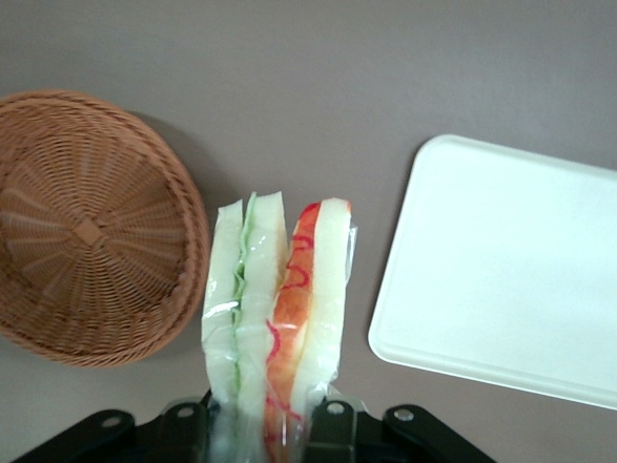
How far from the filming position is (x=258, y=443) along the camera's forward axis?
110 mm

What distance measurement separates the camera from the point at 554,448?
19.17 inches

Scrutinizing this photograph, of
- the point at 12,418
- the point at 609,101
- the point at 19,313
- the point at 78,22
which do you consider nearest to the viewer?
the point at 609,101

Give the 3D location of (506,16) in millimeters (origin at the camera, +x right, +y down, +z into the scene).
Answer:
(192, -209, 393)

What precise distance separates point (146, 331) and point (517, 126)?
45.5cm

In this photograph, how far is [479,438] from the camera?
0.493 metres

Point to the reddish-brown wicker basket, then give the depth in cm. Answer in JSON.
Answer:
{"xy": [83, 228], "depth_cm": 46.8}

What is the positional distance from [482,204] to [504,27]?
0.570ft

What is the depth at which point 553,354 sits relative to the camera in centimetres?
45.9

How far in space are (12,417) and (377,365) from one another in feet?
1.608

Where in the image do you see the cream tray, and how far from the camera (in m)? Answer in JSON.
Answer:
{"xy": [529, 270], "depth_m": 0.441}

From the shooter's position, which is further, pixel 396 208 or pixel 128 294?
pixel 128 294

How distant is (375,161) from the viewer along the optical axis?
1.423ft

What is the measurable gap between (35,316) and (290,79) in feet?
1.288

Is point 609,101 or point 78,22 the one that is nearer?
point 609,101

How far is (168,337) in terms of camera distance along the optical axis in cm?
44.3

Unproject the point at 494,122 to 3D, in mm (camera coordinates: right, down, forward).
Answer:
(191, -112, 414)

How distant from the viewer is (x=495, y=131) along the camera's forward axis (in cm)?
41.6

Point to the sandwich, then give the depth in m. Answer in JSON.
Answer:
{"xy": [276, 299], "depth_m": 0.123}

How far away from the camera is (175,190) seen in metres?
0.410
